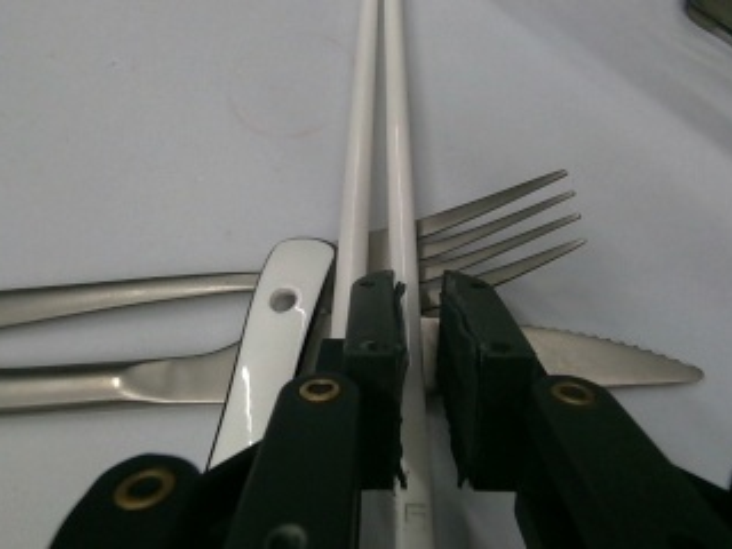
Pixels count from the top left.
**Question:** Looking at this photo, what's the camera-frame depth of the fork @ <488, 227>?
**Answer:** The camera is 126 mm from the fork @ <488, 227>.

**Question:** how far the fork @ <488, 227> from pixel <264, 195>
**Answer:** Best guess: 60 mm.

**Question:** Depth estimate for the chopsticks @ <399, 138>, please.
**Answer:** Approximately 137 mm.

